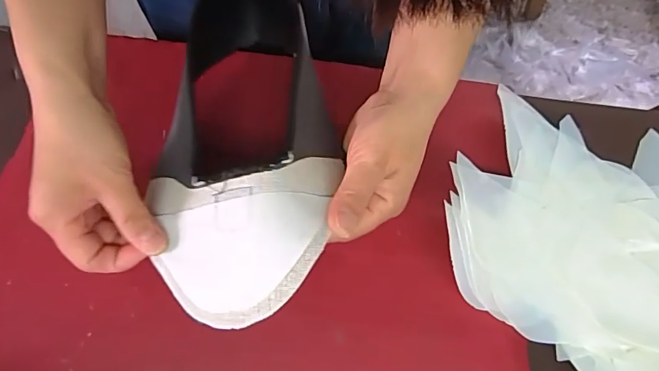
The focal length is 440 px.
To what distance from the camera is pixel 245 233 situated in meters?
0.256

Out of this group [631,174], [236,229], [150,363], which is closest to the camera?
[236,229]

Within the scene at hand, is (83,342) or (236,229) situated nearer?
(236,229)

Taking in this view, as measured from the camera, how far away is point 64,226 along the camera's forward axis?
0.843 feet

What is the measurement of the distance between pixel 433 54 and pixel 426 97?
0.028 meters

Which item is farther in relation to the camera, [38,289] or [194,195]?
[38,289]

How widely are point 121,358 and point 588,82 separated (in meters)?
1.407

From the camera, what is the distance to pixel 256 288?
242 mm

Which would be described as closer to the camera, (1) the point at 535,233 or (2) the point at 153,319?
(2) the point at 153,319

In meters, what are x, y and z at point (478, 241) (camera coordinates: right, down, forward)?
(0.104, 0.040, 0.311)

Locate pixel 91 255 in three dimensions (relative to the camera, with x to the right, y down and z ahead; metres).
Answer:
(-0.149, 0.044, 0.269)

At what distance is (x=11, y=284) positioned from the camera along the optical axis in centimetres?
31.4

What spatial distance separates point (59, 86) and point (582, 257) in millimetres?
390

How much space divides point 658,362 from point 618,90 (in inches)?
48.02

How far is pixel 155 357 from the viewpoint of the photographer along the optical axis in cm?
29.8

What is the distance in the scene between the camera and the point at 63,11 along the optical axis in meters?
0.264

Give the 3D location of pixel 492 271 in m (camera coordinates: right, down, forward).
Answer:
(0.116, 0.062, 0.316)

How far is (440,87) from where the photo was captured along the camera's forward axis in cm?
29.2

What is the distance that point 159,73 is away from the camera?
14.97 inches

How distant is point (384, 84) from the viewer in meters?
0.310

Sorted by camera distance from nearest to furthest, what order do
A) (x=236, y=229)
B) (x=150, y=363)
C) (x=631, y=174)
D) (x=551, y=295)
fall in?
(x=236, y=229) → (x=150, y=363) → (x=551, y=295) → (x=631, y=174)

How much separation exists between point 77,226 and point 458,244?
0.244m

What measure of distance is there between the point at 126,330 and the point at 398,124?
0.237 meters
